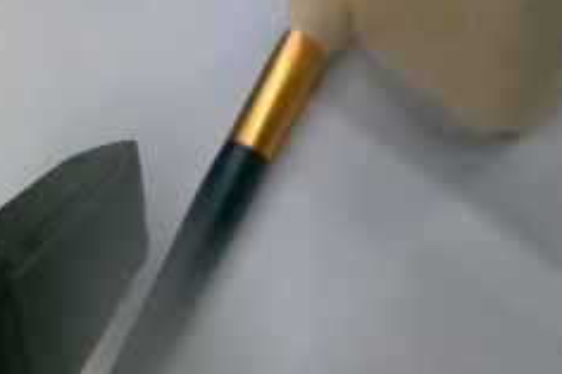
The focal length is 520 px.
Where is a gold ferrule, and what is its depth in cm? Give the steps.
Location: (291, 72)
Edges: (250, 147), (309, 38)
Size in the image = sqrt((309 - 250)^2 + (147 - 38)^2) = 124 px
True size: about 4.5 cm
Depth = focal length * true size / size in the image = 520 * 4.5 / 124 = 18.9 cm
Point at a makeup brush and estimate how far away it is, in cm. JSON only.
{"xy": [317, 34], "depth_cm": 18.8}
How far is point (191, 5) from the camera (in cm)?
22.6
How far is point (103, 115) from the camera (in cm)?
20.4
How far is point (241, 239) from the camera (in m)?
0.17
